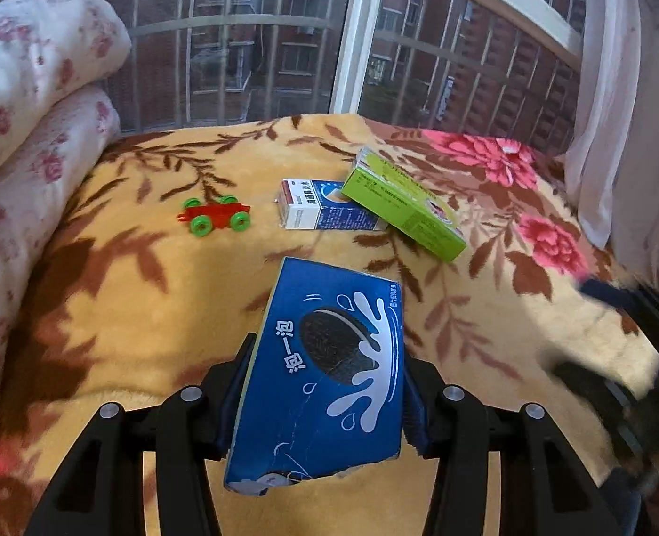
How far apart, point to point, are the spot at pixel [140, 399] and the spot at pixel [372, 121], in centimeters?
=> About 59.7 cm.
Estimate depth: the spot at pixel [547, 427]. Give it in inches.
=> About 2.1 in.
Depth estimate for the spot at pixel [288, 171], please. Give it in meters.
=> About 0.375 m.
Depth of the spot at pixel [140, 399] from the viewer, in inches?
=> About 5.7 in.
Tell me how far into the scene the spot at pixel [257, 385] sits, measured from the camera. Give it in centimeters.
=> About 7.8 cm.
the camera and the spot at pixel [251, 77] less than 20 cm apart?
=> Nope.
